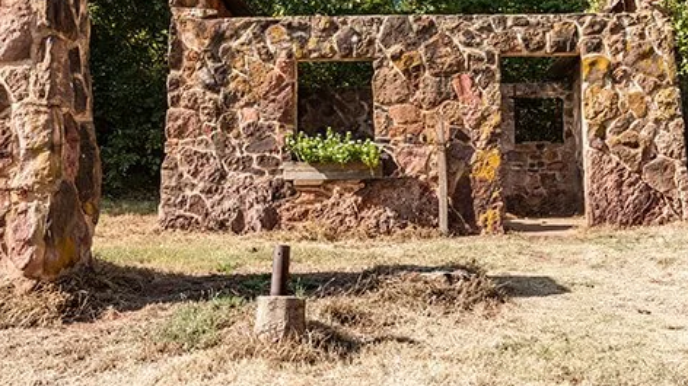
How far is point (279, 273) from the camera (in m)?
4.656
